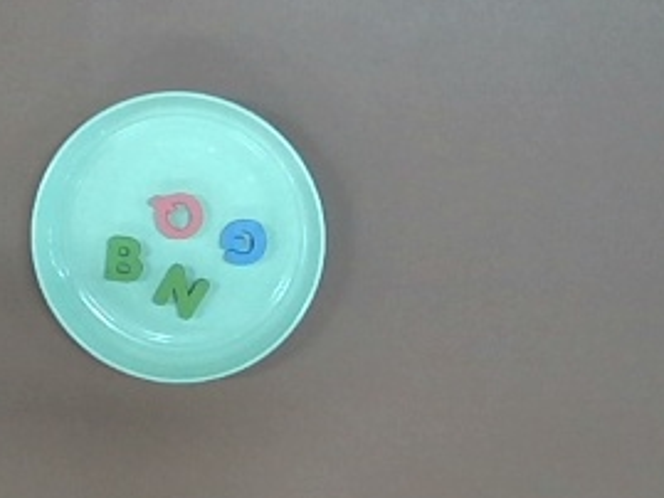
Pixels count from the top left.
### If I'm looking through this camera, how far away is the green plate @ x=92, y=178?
0.646 meters

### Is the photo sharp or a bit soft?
The photo is a bit soft and grainy, though the main shapes are still easy to make out.

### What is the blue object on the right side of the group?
A letter G

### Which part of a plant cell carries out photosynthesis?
The chloroplast

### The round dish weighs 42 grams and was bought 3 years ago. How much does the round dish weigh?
The round dish weighs 42 grams.

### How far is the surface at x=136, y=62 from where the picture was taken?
0.642 meters

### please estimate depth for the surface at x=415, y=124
0.661 meters

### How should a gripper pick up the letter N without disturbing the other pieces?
Come straight down from above and pinch it gently across its sides, keeping clear of its neighbours.

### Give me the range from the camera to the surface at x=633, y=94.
0.668 meters

